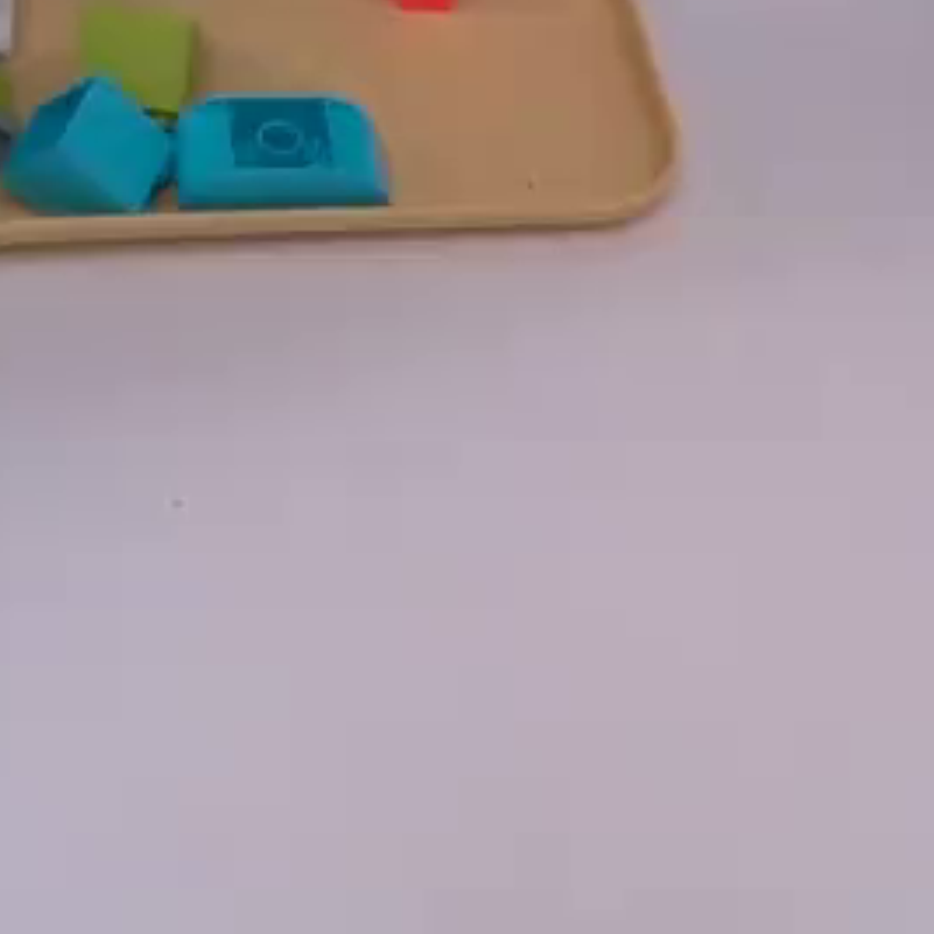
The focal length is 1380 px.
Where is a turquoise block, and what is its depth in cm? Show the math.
Location: (250, 152)
Edges: (176, 152), (379, 152)
Size in pixels = 379 - 176 = 203 px
Actual size: about 5.9 cm
Depth = focal length * actual size / size in pixels = 1380 * 5.9 / 203 = 40.1 cm
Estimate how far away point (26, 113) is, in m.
0.424
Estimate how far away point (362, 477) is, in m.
0.388
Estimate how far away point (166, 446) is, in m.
0.381
